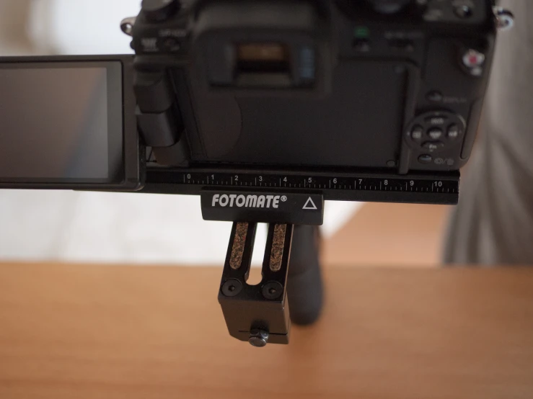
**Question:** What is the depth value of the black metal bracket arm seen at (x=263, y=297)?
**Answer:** about 28.0 cm

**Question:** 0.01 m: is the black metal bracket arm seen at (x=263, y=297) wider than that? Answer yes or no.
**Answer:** yes

